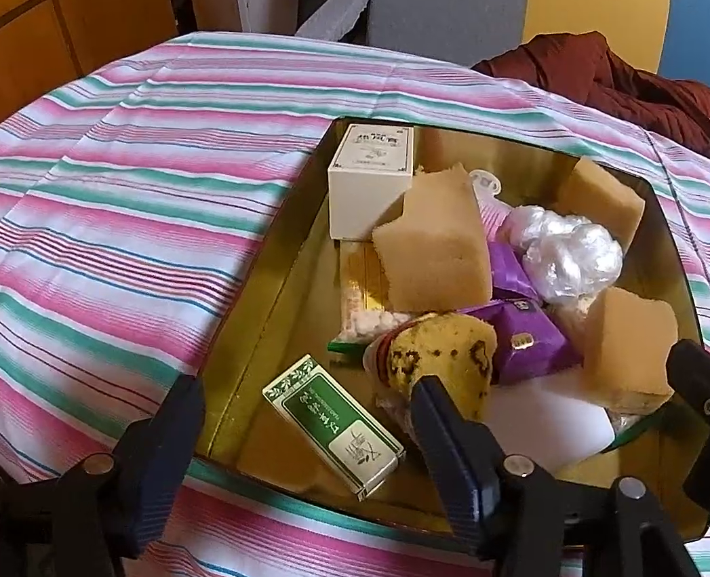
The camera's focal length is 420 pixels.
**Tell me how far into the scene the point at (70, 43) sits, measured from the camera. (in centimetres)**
55.7

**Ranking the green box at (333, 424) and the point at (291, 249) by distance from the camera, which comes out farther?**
point at (291, 249)

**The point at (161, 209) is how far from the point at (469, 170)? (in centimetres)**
26.0

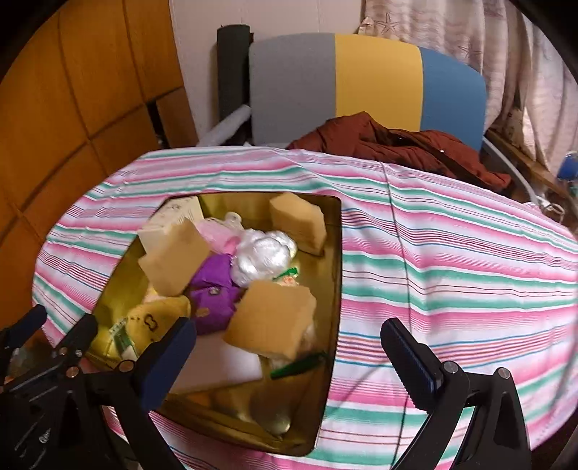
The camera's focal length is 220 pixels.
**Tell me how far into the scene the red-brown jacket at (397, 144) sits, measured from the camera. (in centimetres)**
51.2

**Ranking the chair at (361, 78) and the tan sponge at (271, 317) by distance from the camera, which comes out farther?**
chair

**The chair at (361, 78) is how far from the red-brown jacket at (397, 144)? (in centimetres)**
42.3

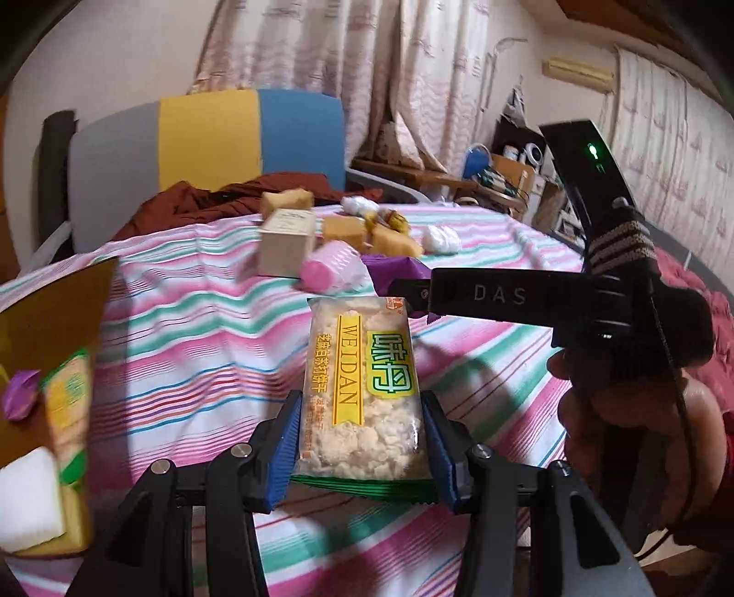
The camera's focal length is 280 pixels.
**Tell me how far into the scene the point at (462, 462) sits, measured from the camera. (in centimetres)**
7.4

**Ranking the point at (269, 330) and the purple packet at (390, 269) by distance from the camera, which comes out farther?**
point at (269, 330)

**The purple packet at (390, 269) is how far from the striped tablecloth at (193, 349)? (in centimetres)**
15.8

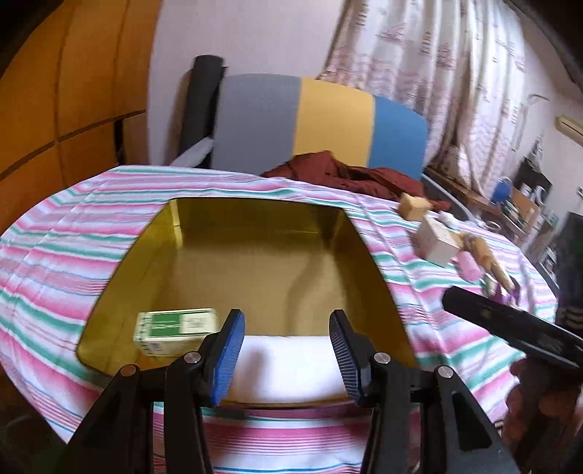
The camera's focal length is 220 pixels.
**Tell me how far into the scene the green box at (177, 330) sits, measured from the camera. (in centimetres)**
15.9

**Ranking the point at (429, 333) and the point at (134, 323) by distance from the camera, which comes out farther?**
point at (429, 333)

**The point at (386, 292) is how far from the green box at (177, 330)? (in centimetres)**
19.5

